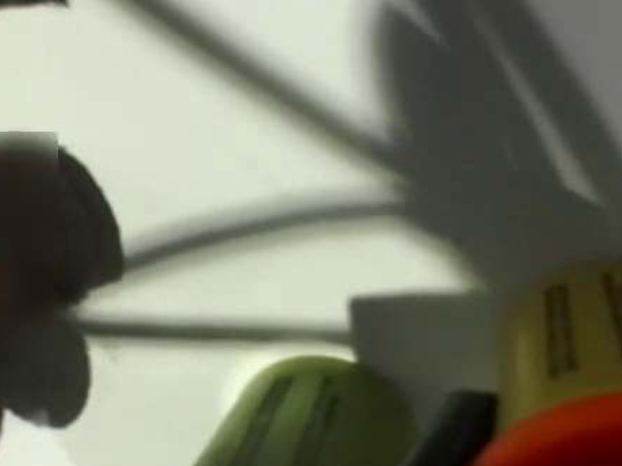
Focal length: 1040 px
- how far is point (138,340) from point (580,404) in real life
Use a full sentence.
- Between point (580,404) and point (138,340), the distance is 98 mm.
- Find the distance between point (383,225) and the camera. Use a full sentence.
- Point (383,225) lies at roughly 180 mm from the camera.
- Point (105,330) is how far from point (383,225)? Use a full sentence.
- As the crow flies, point (383,225) to point (105,330) is 61 mm.
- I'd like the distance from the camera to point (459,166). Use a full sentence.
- Point (459,166) is at a depth of 172 mm.
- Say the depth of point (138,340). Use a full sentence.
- The distance from the camera to point (138,340) is 204 mm.
